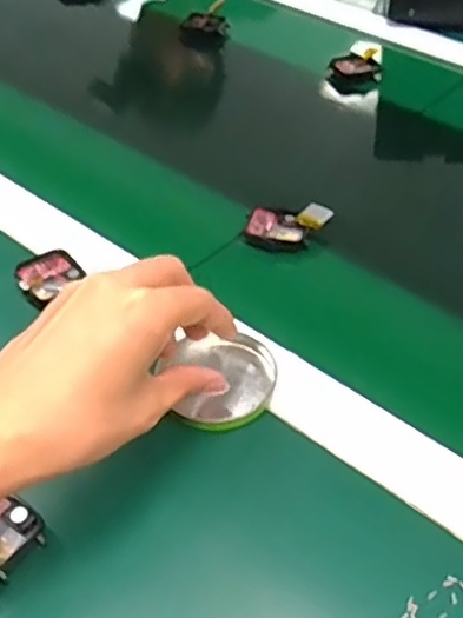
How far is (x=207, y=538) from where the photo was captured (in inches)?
13.28

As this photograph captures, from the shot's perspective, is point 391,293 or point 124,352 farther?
point 391,293

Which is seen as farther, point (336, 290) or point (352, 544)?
point (336, 290)

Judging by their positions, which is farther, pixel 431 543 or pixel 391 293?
pixel 391 293

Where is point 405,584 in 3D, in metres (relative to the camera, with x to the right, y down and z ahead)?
(0.079, 0.125, 0.312)

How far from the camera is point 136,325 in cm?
30.1

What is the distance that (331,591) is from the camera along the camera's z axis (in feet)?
1.026

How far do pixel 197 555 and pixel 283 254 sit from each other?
234 mm

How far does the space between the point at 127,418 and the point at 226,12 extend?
4.269 ft

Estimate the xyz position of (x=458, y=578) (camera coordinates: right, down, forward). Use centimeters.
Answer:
(10.4, 12.3, 31.3)

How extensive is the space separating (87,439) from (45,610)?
3.38 inches

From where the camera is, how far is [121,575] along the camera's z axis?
32.7 centimetres

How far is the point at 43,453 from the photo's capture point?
286 mm

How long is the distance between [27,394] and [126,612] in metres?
0.109

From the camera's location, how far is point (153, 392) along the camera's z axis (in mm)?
324

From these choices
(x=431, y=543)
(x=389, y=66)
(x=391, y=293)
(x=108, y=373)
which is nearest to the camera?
(x=108, y=373)

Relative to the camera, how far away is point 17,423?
0.283 m

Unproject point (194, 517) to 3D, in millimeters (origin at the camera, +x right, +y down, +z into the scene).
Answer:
(-18, 102, 345)

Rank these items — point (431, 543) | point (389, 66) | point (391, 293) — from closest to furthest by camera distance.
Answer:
1. point (431, 543)
2. point (391, 293)
3. point (389, 66)

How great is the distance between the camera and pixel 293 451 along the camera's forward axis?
0.368m

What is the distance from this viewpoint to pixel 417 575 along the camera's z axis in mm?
315

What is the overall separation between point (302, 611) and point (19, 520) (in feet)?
0.455

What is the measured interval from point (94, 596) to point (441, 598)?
0.511ft
